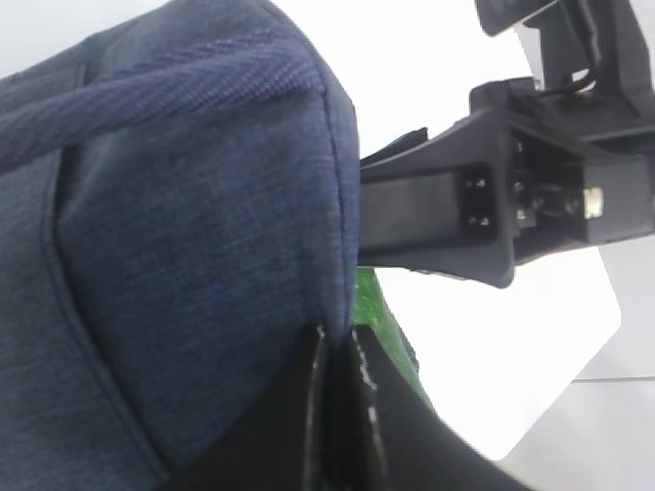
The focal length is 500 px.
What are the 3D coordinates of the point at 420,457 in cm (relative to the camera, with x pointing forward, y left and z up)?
(7.2, -1.3, -3.3)

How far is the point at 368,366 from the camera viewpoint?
102 millimetres

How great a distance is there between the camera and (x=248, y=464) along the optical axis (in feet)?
0.229

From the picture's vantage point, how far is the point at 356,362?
0.102m

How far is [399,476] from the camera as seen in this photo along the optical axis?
0.067m

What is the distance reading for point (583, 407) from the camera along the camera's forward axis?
84.9 cm

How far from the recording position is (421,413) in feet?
0.271

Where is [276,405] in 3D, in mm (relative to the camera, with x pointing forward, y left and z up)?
(86, 9, -30)

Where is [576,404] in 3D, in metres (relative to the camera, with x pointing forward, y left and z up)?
(0.848, -0.416, -0.293)

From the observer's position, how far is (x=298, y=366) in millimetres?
101

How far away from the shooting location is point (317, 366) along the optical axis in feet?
0.324

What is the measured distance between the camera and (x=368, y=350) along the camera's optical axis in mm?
109
